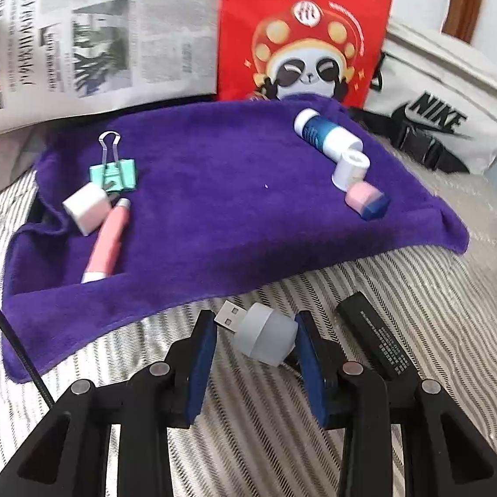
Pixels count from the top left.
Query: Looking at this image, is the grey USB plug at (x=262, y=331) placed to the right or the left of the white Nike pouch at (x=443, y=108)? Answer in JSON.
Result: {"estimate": "left"}
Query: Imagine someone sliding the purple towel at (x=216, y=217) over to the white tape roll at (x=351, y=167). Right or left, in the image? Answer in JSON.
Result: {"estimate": "right"}
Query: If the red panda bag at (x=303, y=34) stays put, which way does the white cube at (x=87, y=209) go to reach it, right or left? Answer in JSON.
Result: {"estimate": "right"}
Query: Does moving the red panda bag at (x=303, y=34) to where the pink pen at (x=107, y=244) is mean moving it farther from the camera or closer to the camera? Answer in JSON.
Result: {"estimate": "closer"}
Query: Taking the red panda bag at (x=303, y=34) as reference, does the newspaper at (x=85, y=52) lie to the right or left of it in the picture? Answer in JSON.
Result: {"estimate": "left"}
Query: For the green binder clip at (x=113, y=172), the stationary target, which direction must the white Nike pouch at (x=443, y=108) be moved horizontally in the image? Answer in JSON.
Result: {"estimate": "left"}
